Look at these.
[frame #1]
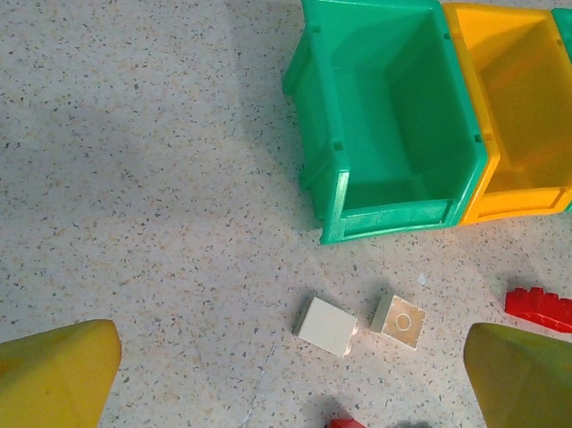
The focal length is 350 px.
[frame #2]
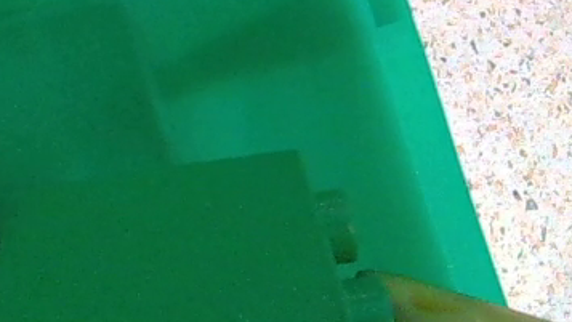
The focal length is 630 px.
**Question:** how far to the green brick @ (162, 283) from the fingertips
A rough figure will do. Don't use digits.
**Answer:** three centimetres

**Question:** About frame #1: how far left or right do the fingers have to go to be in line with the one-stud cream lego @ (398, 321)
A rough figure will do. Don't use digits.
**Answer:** eight centimetres to the right

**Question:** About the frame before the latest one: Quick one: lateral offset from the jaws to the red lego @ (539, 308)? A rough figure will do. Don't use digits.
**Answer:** twenty-one centimetres to the right

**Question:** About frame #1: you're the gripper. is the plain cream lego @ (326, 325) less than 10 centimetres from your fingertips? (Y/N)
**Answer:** N

